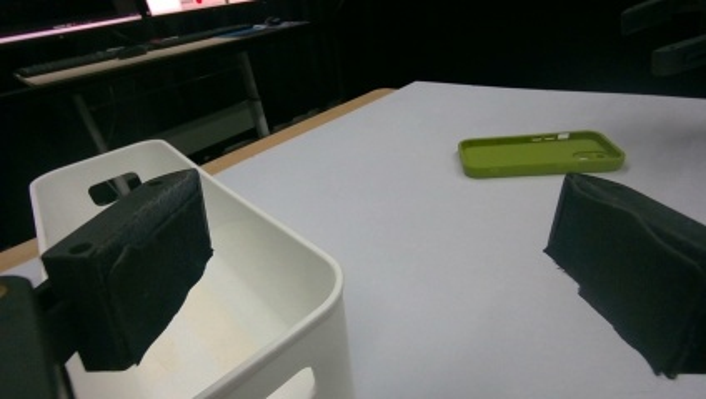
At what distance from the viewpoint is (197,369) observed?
213 millimetres

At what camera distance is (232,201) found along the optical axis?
218 millimetres

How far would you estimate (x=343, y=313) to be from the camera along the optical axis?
0.481 feet

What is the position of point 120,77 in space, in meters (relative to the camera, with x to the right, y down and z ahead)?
(-0.648, -0.344, 1.008)

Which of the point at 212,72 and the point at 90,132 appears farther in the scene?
the point at 212,72

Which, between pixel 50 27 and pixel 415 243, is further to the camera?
pixel 50 27

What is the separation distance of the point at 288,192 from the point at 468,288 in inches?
9.01

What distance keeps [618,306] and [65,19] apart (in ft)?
5.882

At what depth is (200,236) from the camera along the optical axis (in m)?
0.086

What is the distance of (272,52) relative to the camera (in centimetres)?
237.1

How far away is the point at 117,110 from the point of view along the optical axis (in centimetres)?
169.8

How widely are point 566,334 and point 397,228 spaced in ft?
0.490

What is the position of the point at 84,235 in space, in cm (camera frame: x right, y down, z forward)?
(-4.6, 0.6, 6.2)

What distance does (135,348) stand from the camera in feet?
0.209

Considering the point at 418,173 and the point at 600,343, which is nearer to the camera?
the point at 600,343

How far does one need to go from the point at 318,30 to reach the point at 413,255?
136.0 centimetres

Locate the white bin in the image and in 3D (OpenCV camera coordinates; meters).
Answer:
(273, 275), at (-0.044, 0.043, 0.205)

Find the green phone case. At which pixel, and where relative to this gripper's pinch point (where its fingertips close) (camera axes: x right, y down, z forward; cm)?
(541, 153), offset (19.9, -5.6, 28.2)

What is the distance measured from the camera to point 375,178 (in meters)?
0.404
